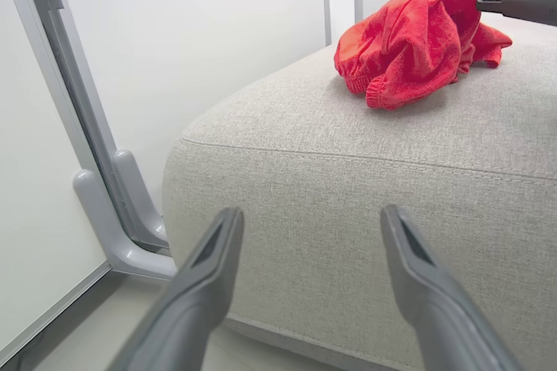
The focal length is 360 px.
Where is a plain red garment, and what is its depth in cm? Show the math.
Pixel: (419, 43)
Edges: (364, 92), (475, 7)
Size in the image = sqrt((475 - 364)^2 + (92 - 7)^2) = 140 px
Real size ≈ 11.9 cm
Depth = focal length * real size / size in the image = 360 * 11.9 / 140 = 30.6 cm
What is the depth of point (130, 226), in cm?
65.6
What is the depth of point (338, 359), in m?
0.416
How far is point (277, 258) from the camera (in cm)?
35.6
